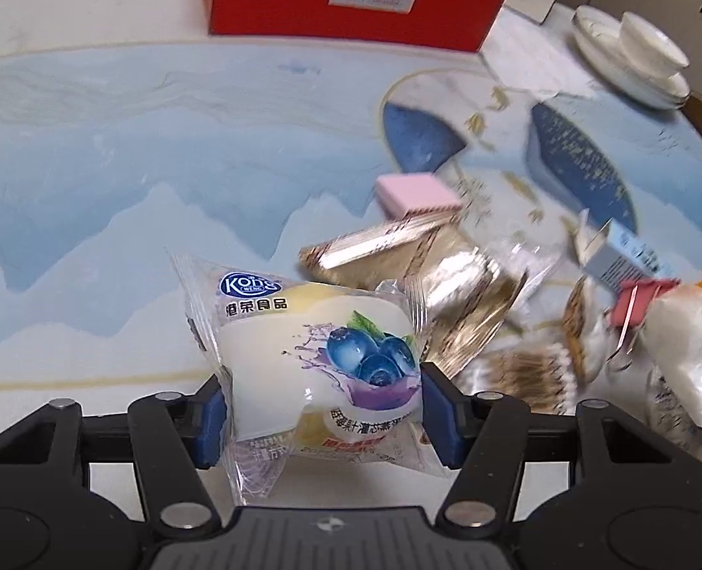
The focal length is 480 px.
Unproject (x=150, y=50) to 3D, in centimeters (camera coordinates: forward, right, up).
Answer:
(33.9, -16.3, 19.1)

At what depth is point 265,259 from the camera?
260mm

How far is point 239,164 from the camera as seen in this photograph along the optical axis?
0.961ft

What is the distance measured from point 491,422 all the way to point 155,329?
17.7cm

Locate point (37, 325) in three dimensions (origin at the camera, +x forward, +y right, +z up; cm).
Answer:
(20.3, -15.3, -2.2)

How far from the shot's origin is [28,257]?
22.0cm

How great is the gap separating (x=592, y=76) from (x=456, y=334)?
50.6 centimetres

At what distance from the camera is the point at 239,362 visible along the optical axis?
0.13 metres

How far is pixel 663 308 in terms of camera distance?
0.624ft

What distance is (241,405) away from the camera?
12.5 centimetres

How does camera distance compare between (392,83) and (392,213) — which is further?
(392,83)

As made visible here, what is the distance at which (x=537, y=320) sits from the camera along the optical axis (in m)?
0.29

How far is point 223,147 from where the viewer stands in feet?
0.98

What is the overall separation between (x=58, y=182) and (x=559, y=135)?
0.42 metres

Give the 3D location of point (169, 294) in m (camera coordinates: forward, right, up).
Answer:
(0.234, -0.092, -0.006)

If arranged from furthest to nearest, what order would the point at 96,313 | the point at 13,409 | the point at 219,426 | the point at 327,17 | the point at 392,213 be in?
the point at 327,17 → the point at 392,213 → the point at 96,313 → the point at 13,409 → the point at 219,426

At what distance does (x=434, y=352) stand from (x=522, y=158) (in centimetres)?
23.1

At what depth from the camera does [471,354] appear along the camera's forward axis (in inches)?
8.94

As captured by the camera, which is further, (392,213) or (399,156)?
(399,156)

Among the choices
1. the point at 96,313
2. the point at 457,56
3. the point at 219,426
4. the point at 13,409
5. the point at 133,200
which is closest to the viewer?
the point at 219,426

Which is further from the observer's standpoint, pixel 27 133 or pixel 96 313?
pixel 27 133

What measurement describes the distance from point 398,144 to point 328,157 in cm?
5.9

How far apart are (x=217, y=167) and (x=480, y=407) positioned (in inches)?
9.25
